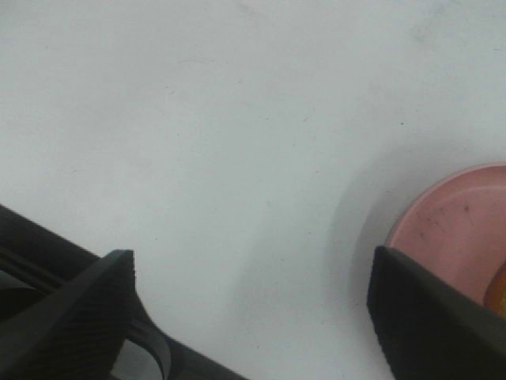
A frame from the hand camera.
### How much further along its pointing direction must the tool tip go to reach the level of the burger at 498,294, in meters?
About 0.122 metres.

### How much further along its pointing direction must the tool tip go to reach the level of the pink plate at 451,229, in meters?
About 0.158 metres.

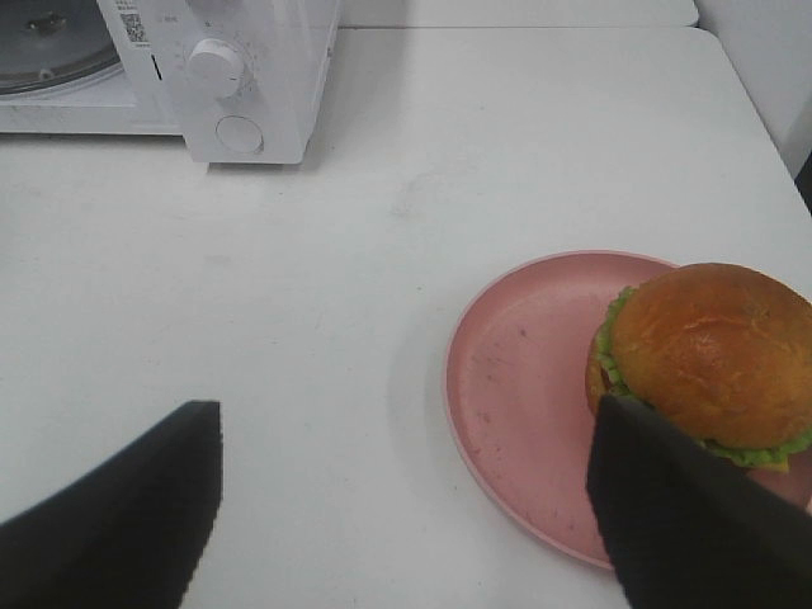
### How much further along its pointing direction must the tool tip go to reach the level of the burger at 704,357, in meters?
About 0.163 metres.

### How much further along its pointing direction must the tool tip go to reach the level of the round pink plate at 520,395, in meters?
About 0.235 metres.

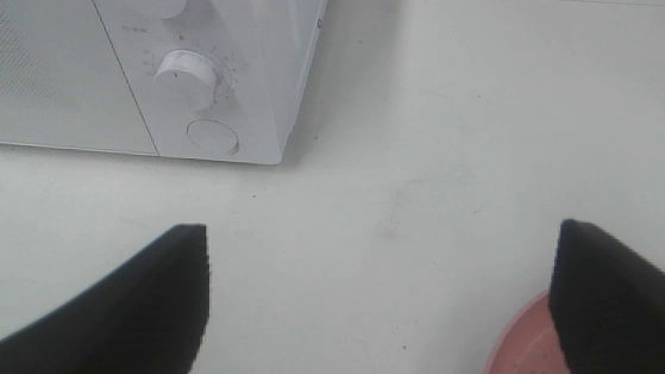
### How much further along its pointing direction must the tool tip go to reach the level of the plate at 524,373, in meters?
About 0.173 metres.

